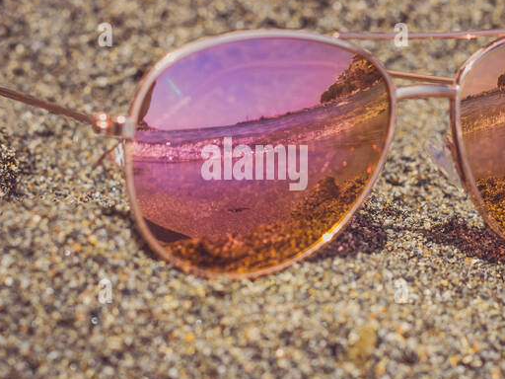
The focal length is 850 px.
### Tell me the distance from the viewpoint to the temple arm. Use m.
0.192 metres

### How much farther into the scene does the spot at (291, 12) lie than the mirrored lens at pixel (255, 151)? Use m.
0.071 metres

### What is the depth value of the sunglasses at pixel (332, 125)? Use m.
0.202 metres

